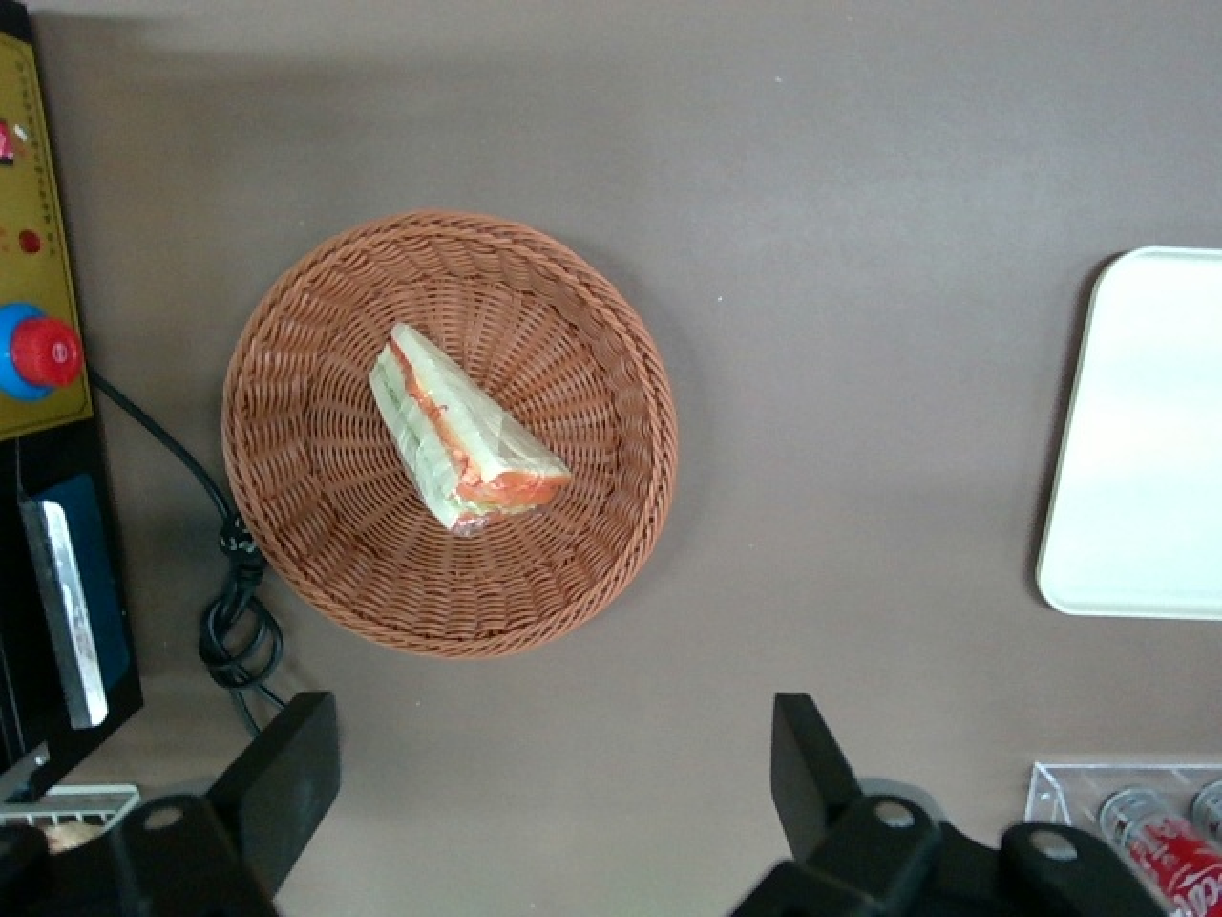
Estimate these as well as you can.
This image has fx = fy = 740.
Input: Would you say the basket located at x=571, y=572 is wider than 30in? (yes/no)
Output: No
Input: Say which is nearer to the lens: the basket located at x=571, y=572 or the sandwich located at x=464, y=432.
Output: The sandwich
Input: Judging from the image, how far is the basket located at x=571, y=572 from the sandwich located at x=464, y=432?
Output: Approximately 5.9in
